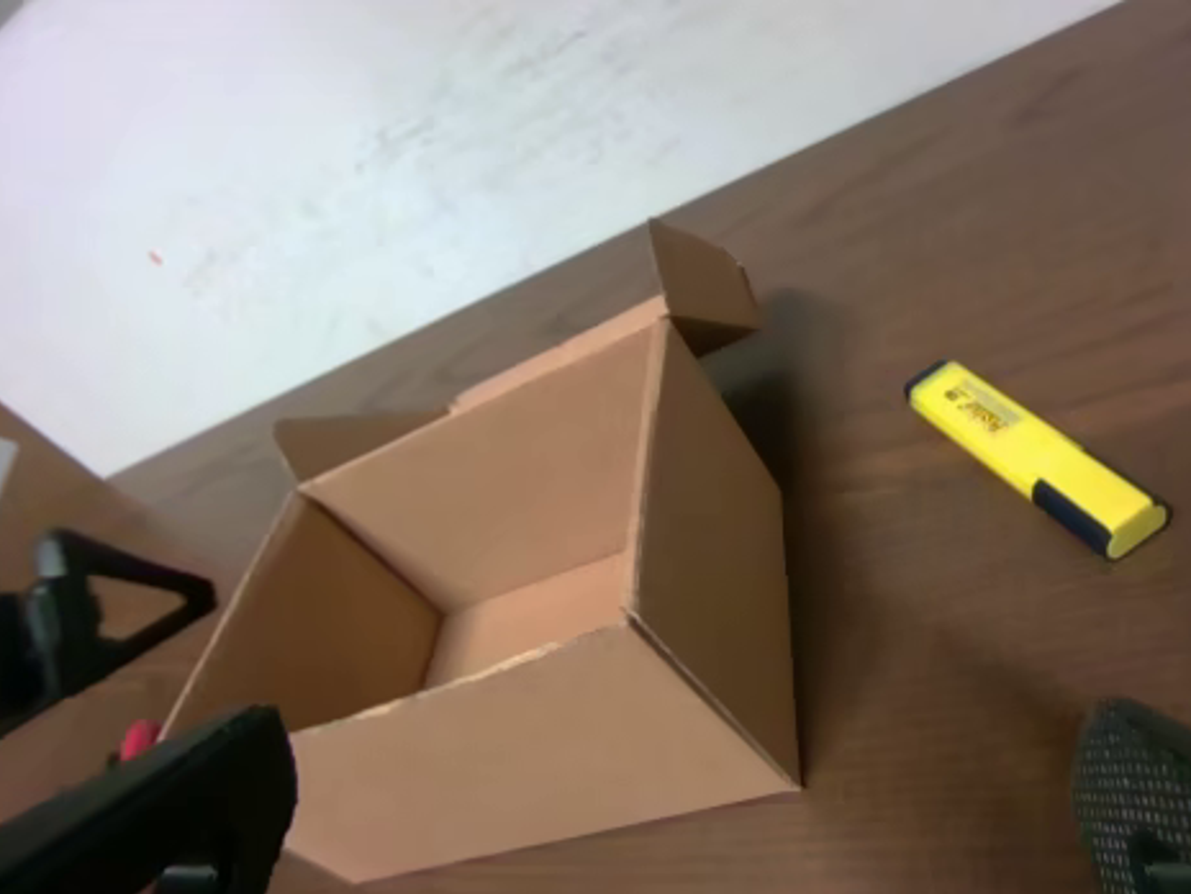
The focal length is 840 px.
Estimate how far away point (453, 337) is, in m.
0.68
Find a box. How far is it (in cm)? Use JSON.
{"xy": [506, 620], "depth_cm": 39.3}
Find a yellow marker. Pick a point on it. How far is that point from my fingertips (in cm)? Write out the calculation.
Where the fingertips would meet: at (670, 765), depth ≈ 9.5 cm
Yellow marker: at (1099, 504), depth ≈ 25.2 cm
Forward = object depth - fingertip depth = 25.2 - 9.5 = 15.7 cm
Right of the fingertips ≈ 13.0 cm
Down from the fingertips ≈ -2.1 cm
Distance = √(forward² + right² + down²) = √(15.7² + 13.0² + (-2.1)²) = 20.5 cm
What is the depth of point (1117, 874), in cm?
8.6
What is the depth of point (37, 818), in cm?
6.7
